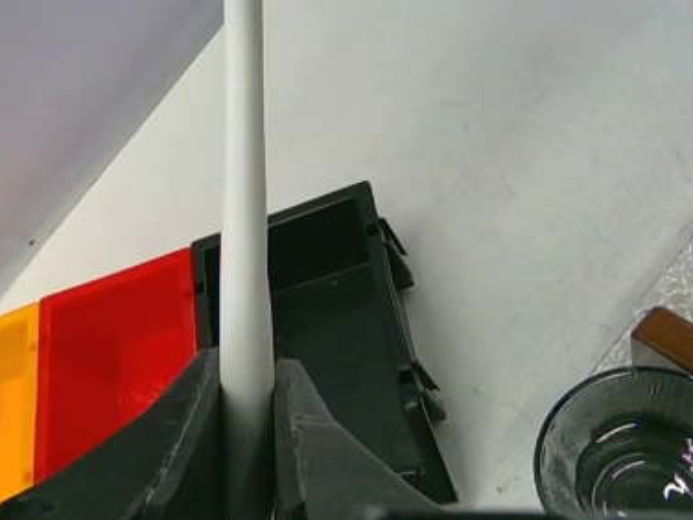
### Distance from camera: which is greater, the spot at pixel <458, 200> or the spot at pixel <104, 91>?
The spot at pixel <104, 91>

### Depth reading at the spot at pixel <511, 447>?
16.3 inches

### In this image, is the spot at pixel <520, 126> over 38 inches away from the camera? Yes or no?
No

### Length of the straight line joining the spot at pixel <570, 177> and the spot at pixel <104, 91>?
16.1 inches

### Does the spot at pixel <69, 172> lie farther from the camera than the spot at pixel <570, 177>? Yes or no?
Yes

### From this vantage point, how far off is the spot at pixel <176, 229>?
22.4 inches

